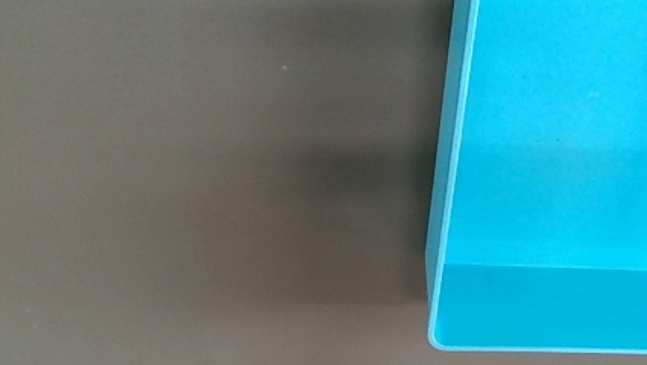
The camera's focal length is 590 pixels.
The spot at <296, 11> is 0.0 cm above the tabletop.
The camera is 42.3 cm above the tabletop.
